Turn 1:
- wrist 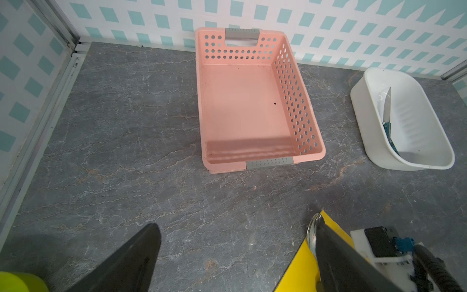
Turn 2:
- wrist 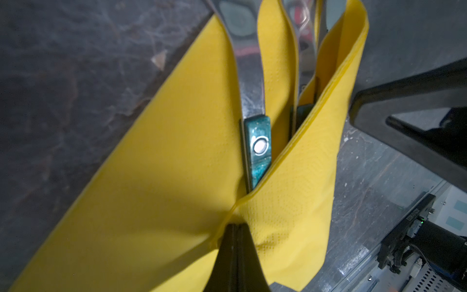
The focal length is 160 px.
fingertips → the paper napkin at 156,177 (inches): 2.2
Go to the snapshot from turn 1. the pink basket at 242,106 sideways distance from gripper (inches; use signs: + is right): 0.7
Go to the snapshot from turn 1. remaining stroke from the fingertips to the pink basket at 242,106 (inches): 12.6
